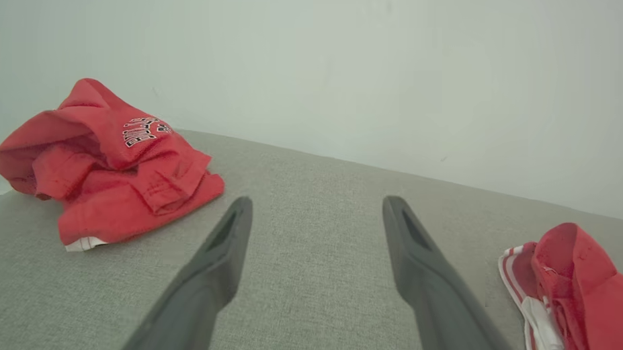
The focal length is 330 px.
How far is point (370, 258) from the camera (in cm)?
30.7
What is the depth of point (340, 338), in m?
0.24
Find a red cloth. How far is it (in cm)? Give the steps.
Location: (93, 155)
Edges: (55, 110), (160, 225)
Size in pixels = √((160 - 55)² + (225 - 110)²) = 156 px
Actual size ≈ 12.6 cm
Distance = focal length × actual size / size in pixels = 330 × 12.6 / 156 = 26.7 cm
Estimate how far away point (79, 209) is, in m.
0.26
